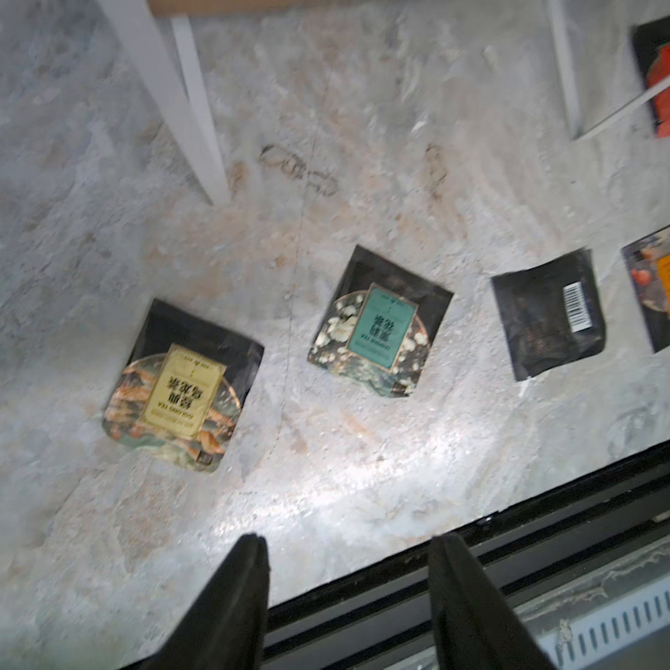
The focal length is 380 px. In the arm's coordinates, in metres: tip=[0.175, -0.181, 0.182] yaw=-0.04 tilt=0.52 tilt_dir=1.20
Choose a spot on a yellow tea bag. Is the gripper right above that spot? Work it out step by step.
Yellow tea bag: at (181, 384)
Going straight down, the gripper lands at: (303, 422)
Gap right in the picture ≈ -0.081 m
Gap up in the picture ≈ 0.028 m
Picture right, in the arm's axes = (cos(yaw), sin(yaw)) = (cos(-0.04), sin(-0.04)) = (0.999, -0.040)
Picture up, in the arm's axes = (-sin(yaw), cos(yaw)) = (0.040, 0.999)
Move = gap right · picture right + gap up · picture up = -0.081 · (0.999, -0.040) + 0.028 · (0.040, 0.999) = (-0.080, 0.031) m
Goal = tip + move = (0.175, -0.181) + (-0.080, 0.031) = (0.095, -0.150) m
Length of the move = √((-0.080)² + 0.031²) = 0.086 m
Lined up (within 0.02 m)? 0.086 ≥ 0.02, so no
